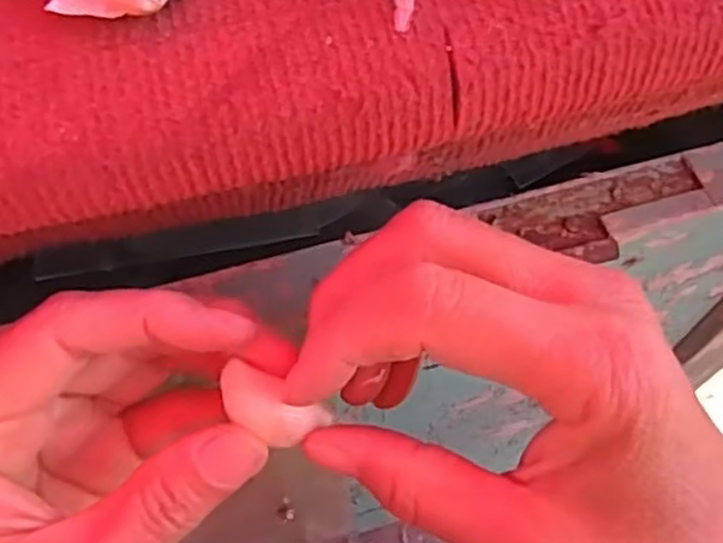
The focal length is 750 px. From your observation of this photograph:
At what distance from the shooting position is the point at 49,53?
7.29 inches

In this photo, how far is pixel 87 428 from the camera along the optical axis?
9.01 inches

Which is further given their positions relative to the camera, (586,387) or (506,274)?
(506,274)

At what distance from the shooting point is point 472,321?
0.162 metres

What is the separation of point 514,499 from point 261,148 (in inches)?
4.18

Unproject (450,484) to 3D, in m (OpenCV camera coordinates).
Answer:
(0.023, 0.052, 0.189)

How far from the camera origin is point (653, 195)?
29.6cm

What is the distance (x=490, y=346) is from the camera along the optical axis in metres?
0.162

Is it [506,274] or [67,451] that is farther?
[67,451]

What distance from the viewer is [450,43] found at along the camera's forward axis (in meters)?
0.187

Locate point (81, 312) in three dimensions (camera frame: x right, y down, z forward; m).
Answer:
(-0.069, 0.010, 0.194)

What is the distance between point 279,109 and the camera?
7.22 inches

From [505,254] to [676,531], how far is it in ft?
0.252

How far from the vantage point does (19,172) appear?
0.179 meters

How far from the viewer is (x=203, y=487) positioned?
201 mm

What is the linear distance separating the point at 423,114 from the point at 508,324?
0.063m

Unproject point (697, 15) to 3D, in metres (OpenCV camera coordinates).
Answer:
(0.090, -0.069, 0.192)

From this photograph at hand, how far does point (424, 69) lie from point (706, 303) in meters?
0.346

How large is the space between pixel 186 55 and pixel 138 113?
0.019 meters

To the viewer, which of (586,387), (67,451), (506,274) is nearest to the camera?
(586,387)

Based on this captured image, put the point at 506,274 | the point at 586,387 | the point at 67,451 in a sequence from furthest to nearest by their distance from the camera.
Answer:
the point at 67,451 → the point at 506,274 → the point at 586,387

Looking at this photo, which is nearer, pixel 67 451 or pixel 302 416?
pixel 302 416

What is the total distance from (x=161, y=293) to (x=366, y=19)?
3.44 inches
